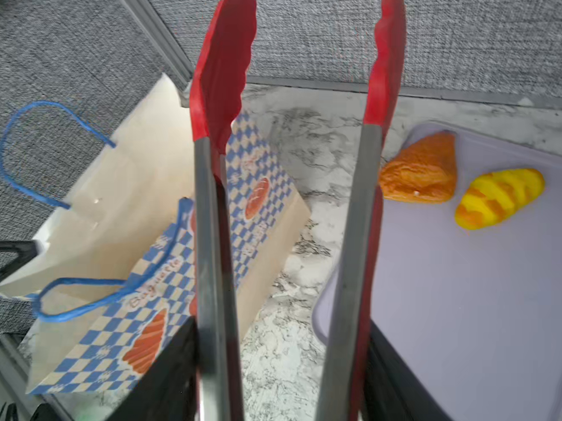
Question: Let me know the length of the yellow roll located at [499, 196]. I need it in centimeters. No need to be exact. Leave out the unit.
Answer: 12

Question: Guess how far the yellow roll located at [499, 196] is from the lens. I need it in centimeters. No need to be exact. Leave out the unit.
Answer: 38

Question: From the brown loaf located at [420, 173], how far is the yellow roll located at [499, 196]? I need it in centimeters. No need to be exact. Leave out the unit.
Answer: 10

